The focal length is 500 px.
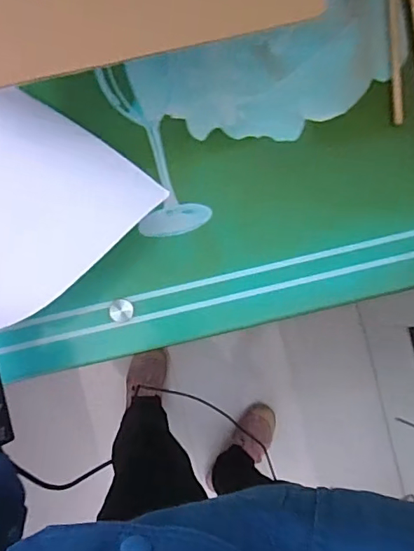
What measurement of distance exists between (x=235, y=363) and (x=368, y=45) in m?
1.670

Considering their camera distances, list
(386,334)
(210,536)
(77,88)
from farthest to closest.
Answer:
1. (386,334)
2. (77,88)
3. (210,536)

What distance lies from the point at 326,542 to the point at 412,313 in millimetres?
809

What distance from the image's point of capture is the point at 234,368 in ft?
6.966

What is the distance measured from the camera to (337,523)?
0.254 metres

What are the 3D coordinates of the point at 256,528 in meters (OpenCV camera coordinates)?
(0.025, 0.130, 0.245)

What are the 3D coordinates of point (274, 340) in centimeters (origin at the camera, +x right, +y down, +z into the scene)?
(28.2, 27.8, 210.0)

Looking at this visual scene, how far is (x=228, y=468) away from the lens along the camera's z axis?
46.11 inches

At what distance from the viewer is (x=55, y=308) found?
0.518 metres

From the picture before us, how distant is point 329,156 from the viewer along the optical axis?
564 mm

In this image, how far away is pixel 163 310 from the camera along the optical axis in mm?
536

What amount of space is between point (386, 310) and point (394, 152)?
602 millimetres

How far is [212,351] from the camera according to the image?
6.959ft

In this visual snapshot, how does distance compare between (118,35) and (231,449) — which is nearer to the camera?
(118,35)

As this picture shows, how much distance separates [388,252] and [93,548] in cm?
44.9

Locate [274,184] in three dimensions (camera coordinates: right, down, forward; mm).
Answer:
(72, -96, 566)

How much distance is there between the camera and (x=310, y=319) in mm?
1951

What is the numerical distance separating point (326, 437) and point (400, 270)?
4.409 feet

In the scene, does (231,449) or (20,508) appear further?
(231,449)

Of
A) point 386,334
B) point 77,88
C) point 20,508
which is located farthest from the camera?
point 386,334

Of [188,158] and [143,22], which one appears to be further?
[188,158]

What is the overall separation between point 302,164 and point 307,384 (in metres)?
1.481

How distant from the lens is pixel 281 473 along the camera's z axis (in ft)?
6.089
